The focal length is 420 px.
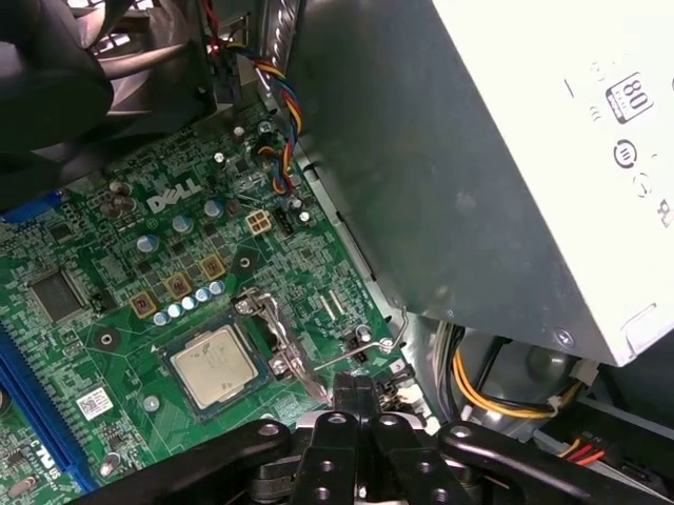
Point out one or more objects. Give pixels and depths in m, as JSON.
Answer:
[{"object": "thin silver socket lever", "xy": [347, 358], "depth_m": 0.225}, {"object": "grey power supply", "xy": [506, 157], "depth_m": 0.090}]

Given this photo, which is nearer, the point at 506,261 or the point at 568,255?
the point at 568,255

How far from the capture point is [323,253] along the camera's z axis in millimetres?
224

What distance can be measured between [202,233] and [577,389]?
237mm

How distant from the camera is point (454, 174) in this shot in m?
0.112

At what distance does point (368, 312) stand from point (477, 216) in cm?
12.5

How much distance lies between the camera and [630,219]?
0.093m

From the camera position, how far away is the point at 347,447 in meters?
0.094

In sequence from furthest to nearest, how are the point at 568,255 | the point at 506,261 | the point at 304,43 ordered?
the point at 304,43
the point at 506,261
the point at 568,255

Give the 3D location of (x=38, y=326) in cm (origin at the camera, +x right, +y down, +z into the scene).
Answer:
(-13.9, 3.1, 19.4)

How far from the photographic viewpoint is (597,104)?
92 mm

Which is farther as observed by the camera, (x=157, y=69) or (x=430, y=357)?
(x=430, y=357)

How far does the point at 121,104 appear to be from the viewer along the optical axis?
14.8cm

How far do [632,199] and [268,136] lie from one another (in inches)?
6.47

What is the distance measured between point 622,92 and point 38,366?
0.245 meters

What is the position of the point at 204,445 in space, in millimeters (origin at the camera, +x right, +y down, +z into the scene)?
(-30, 43, 96)

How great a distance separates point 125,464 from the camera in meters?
0.201

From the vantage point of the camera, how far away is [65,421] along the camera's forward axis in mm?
195
